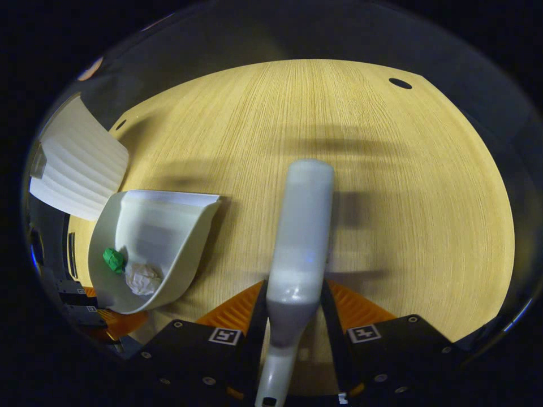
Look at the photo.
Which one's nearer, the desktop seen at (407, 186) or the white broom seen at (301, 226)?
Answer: white broom
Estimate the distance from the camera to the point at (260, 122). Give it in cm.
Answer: 22.6
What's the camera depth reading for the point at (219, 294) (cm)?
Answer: 15.9
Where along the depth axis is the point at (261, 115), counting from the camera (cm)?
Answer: 23.2
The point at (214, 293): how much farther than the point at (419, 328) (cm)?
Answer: 11.6
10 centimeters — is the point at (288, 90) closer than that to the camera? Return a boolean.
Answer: false
